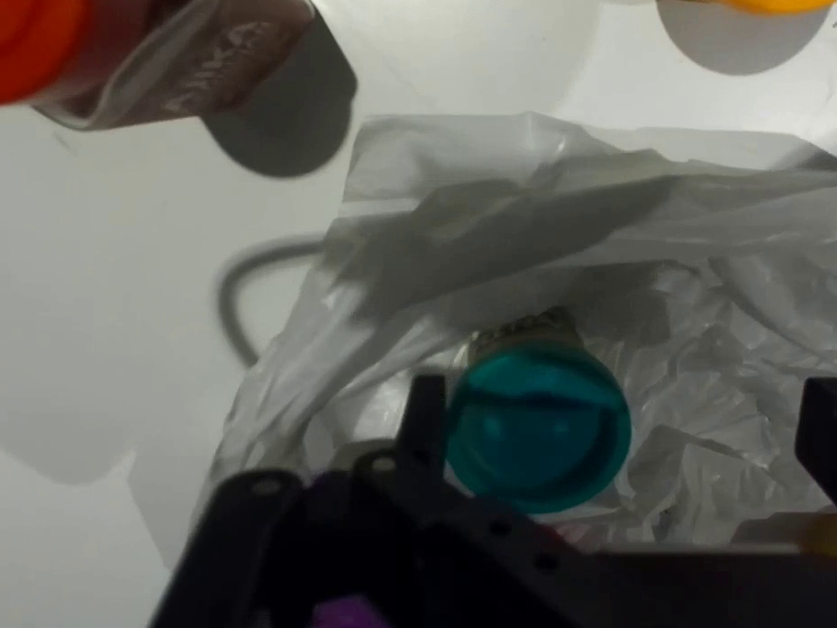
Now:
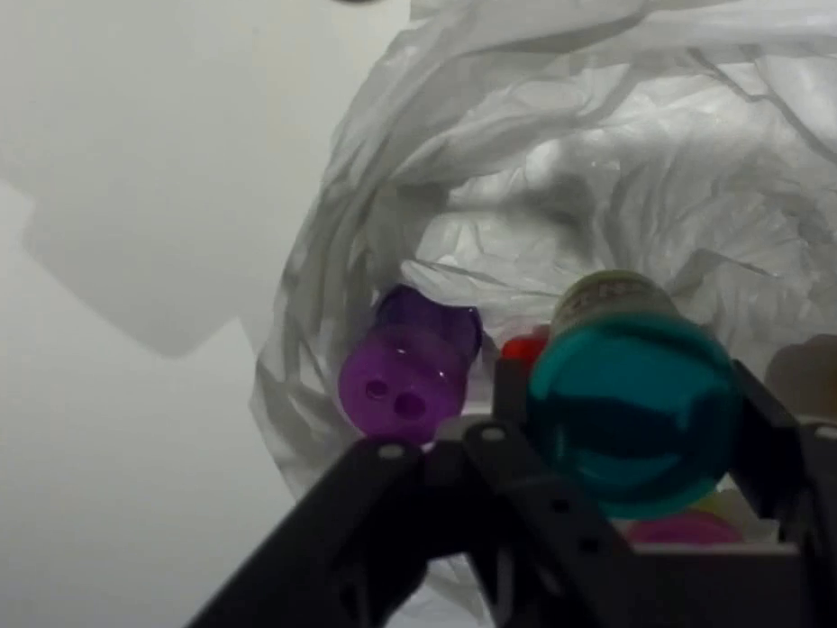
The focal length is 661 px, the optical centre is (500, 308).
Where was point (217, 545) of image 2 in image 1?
out of view
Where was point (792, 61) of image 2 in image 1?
[751, 255]
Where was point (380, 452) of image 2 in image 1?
on the gripper
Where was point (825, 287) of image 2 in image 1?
[786, 463]
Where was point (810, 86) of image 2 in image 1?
[768, 277]
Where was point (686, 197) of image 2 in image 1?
[644, 378]
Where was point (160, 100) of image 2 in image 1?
[50, 273]
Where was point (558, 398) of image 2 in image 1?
moved
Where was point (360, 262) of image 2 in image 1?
hidden
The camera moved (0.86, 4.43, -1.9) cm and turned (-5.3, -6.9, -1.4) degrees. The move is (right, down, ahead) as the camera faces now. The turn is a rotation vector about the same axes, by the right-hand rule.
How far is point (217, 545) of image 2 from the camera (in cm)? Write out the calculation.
In image 1: out of view, so can't triangulate
Depth ≈ 36.6 cm
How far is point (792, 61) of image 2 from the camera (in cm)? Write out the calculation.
In image 1: (751, 255)
Lens distortion: small
Corrected for the turn = (751, 255) rotated by (5.3, 6.9, 1.4) degrees = (853, 196)
Disparity in y = 196 - 61 = 135 px
Pixels from centre = 196 - 308 = -112 px
Depth = (focal length · move down - pixels from centre · move ahead) / disparity = (661 · 4.43 - (-112) · (-1.9)) / 135 = (2928.23 - 212.8) / 135 = 2715.43 / 135 = 20.1 cm
